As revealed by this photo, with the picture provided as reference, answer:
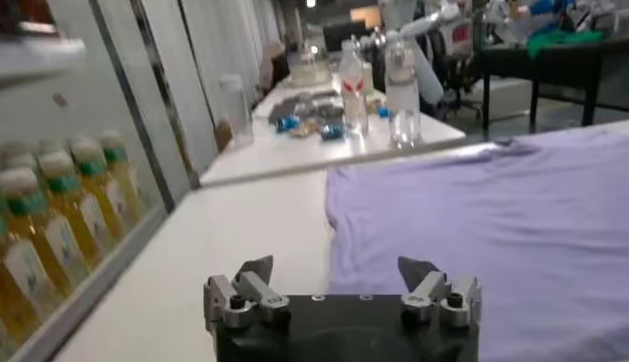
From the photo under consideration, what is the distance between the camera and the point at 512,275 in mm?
275

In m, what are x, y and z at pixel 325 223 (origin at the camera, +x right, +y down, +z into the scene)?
(0.013, 0.051, 0.389)

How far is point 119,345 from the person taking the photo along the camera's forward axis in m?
0.273

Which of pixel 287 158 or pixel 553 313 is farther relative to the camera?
pixel 287 158

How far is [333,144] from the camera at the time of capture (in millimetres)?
622

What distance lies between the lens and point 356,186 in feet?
1.488

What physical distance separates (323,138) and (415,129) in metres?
0.175

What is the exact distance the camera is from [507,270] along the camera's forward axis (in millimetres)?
280

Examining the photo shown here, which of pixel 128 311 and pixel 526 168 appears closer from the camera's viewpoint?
pixel 128 311

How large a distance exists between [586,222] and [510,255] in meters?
0.094

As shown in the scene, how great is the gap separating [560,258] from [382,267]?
0.503 ft

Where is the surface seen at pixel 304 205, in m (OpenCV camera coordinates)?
(-0.013, 0.033, 0.434)

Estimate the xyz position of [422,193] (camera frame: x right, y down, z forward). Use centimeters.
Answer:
(13.5, 1.6, 41.0)

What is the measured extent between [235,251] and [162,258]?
0.087m

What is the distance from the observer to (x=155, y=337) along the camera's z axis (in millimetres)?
275

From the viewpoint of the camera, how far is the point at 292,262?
0.336 meters

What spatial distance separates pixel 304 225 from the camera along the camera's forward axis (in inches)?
15.48

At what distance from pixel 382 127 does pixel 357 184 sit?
25.7cm

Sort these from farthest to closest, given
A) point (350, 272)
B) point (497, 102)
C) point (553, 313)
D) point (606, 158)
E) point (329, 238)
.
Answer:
point (497, 102) > point (606, 158) > point (329, 238) > point (350, 272) > point (553, 313)

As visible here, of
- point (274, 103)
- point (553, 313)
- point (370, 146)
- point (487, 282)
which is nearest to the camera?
point (553, 313)

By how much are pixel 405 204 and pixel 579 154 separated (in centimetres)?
25.8

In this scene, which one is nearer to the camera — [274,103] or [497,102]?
[274,103]

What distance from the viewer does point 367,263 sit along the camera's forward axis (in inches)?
12.47
